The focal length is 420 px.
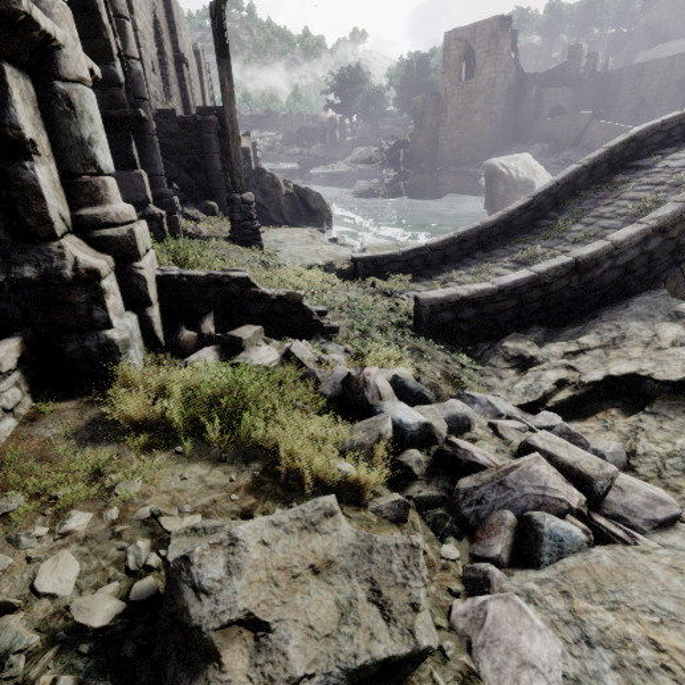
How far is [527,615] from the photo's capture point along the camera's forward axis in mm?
2194

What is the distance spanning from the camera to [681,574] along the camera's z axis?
249cm

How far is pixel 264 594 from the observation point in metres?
1.70

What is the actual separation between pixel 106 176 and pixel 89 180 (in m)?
0.22

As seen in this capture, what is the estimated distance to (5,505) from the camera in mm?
2350

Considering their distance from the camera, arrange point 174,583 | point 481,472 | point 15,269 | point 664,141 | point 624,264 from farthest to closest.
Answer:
1. point 664,141
2. point 624,264
3. point 15,269
4. point 481,472
5. point 174,583

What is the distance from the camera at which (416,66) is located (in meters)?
73.8

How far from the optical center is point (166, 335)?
471 centimetres

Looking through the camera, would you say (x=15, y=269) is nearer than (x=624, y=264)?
Yes

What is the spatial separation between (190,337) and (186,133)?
35.8 ft

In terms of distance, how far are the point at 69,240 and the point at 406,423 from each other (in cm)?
332

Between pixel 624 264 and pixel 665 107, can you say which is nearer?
pixel 624 264

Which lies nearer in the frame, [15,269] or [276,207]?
[15,269]

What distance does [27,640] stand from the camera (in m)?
1.68

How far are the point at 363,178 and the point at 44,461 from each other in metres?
52.7

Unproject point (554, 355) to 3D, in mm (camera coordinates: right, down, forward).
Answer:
(3140, 218, 6422)

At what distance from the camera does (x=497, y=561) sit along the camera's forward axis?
269 cm

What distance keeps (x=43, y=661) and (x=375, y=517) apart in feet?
6.32

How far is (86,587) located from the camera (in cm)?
201

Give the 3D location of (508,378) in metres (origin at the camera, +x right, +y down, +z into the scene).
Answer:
(2.44, 0.55, 6.35)

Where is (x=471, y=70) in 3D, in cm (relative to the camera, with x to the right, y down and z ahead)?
(1307, -2765, 4593)

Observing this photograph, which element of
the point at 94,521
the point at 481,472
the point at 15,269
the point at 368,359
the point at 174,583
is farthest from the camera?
the point at 368,359

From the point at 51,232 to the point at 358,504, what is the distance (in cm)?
329
